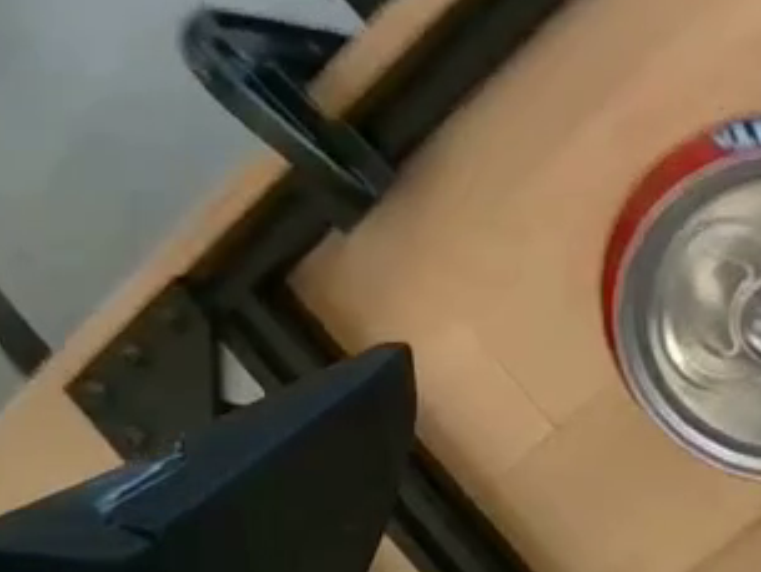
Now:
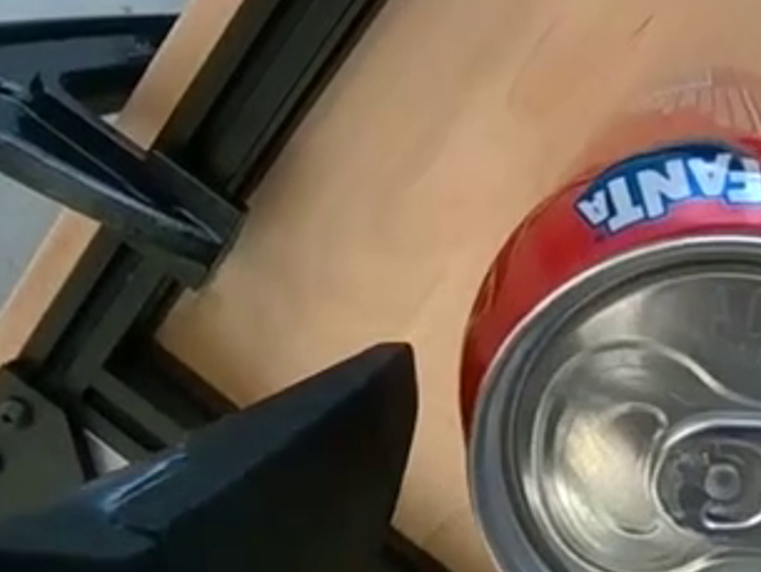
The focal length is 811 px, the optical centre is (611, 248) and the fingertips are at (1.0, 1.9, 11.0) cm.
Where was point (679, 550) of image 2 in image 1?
[749, 371]
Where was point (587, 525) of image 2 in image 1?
[687, 348]
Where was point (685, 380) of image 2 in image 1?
out of view
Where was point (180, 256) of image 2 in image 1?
[343, 201]
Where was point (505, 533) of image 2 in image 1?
[628, 352]
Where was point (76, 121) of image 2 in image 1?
[285, 87]
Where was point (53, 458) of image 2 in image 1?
[192, 365]
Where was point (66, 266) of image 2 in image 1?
[246, 200]
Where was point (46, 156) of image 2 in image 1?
[265, 105]
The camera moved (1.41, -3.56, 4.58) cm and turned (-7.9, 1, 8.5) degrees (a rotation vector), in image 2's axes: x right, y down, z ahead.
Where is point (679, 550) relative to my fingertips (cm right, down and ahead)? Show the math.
Same point in image 1: (749, 371)
Lens distortion: small
Corrected for the turn = (749, 371) rotated by (7.9, -1, -8.5) degrees = (741, 238)
Shift in y = 238 - 550 = -312 px
Pixels from centre = 238 - 248 = -10 px
Depth = (focal length × move down - pixels from centre × move ahead) / shift = (811 × (-3.56) - (-10) × 4.58) / (-312) = (-2887.16 - (-45.8)) / (-312) = -2841.36 / (-312) = 9.1 cm
Right of the camera = (x - centre x) × depth / focal length = (679 - 611) × 9.1 / 811 = 0.8 cm
Down from the camera = (y - centre y) × depth / focal length = (550 - 248) × 9.1 / 811 = 3.4 cm
From the fingertips = (right, down, depth) - fingertips = (0.8, 3.4, 9.1) - (1.0, 1.9, 11.0) = (-0.2, 1.5, -1.9) cm
Would the fingertips close on that exact spot? yes
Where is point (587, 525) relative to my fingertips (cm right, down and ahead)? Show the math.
Same point in image 1: (687, 348)
Lens distortion: small
Corrected for the turn = (687, 348) rotated by (7.9, -1, -8.5) degrees = (678, 225)
Shift in y = 225 - 525 = -300 px
Pixels from centre = 225 - 248 = -23 px
Depth = (focal length × move down - pixels from centre × move ahead) / shift = (811 × (-3.56) - (-23) × 4.58) / (-300) = (-2887.16 - (-105.34)) / (-300) = -2781.82 / (-300) = 9.3 cm
Right of the camera = (x - centre x) × depth / focal length = (587 - 611) × 9.3 / 811 = -0.3 cm
Down from the camera = (y - centre y) × depth / focal length = (525 - 248) × 9.3 / 811 = 3.2 cm
From the fingertips = (right, down, depth) - fingertips = (-0.3, 3.2, 9.3) - (1.0, 1.9, 11.0) = (-1.3, 1.3, -1.7) cm
Would the fingertips close on that exact spot? yes
